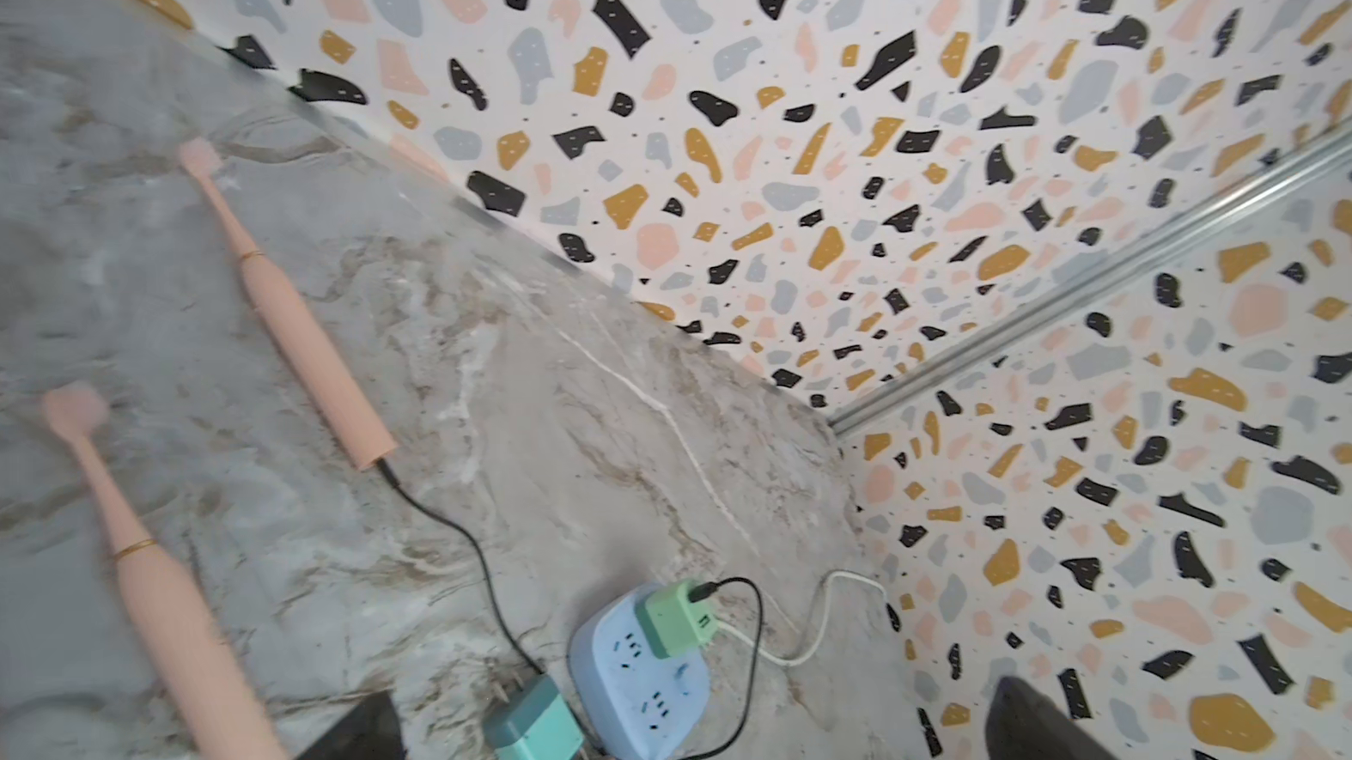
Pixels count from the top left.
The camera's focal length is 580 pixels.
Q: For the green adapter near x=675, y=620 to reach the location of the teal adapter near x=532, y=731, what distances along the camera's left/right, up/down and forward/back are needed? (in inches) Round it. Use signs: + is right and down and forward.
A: -3, 1, -3
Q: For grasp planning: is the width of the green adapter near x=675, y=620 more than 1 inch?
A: Yes.
